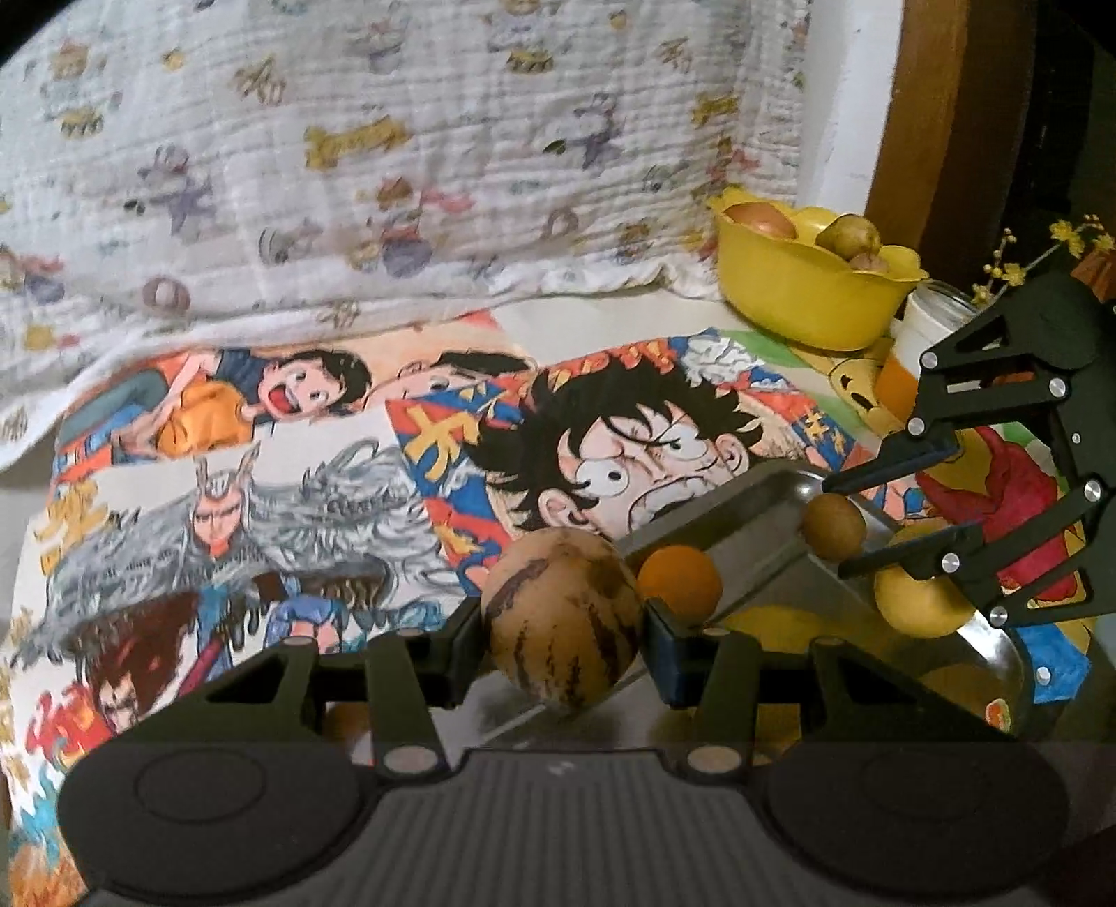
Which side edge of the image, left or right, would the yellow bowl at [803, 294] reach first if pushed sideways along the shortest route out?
right

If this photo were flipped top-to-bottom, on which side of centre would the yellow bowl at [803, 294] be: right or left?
right

